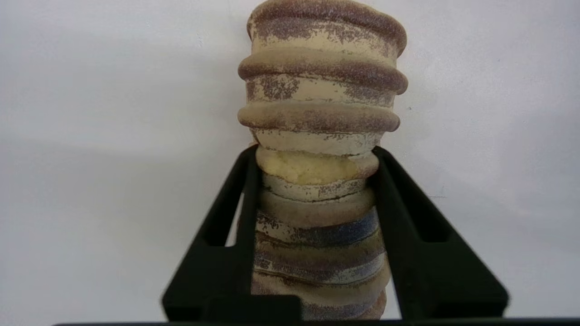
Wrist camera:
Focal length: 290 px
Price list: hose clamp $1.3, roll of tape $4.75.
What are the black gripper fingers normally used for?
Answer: They're normally used for grasping and holding things.
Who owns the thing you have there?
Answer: I can't tell who owns it from the photo.
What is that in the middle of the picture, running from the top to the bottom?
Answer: It's a ribbed, roughly cylindrical object in worn brown and cream, though I'm not sure exactly what it is.
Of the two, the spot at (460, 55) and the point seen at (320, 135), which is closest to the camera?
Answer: point seen at (320, 135)
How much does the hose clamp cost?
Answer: The hose clamp costs $1.3.
